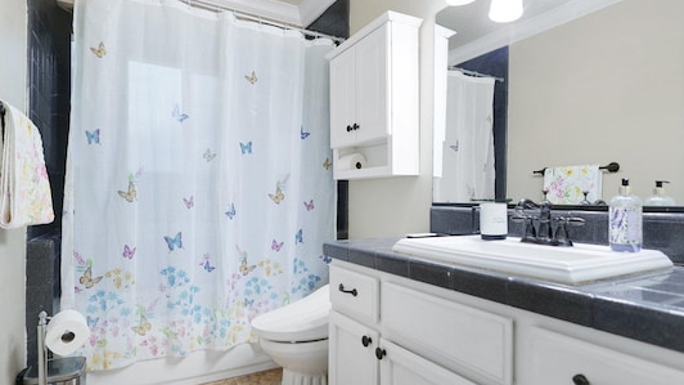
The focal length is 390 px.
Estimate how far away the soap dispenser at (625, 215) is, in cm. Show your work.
Edge pixels: (625, 178), (625, 251)
Physical size ≈ 19.4 cm
Size in pixels = 251 − 178 = 73 px
Depth = focal length × physical size ÷ size in pixels = 390 × 19.4 ÷ 73 = 103.6 cm
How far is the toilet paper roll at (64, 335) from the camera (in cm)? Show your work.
Edge pixels: (67, 309), (67, 356)
Physical size ≈ 19.1 cm
Size in pixels = 356 − 309 = 47 px
Depth = focal length × physical size ÷ size in pixels = 390 × 19.1 ÷ 47 = 158.5 cm
